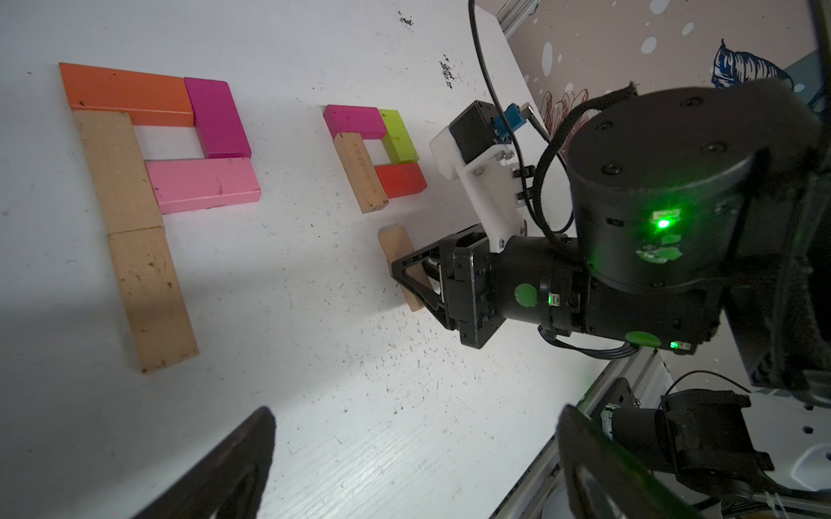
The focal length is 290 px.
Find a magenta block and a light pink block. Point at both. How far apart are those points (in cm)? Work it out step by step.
Magenta block: at (217, 123), depth ≈ 21.4 cm
Light pink block: at (203, 182), depth ≈ 19.5 cm
Gap across the image ≈ 4.5 cm
Depth gap = 21.4 − 19.5 = 1.9 cm
Total distance = √(gap across the image² + depth gap²) = √(4.5² + 1.9²) = 4.9 cm
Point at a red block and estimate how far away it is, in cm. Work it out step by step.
Position in the image: (402, 179)
Opposite edges: (398, 164), (405, 195)
Size in the image = √((405 − 398)² + (195 − 164)²) = 32 px
Physical size ≈ 3.3 cm
Distance = focal length × physical size ÷ size in the image = 290 × 3.3 ÷ 32 = 29.9 cm
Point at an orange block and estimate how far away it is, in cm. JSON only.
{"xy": [151, 96], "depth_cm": 19.4}
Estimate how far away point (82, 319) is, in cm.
15.4
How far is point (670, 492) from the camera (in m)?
0.062
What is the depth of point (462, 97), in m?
0.465
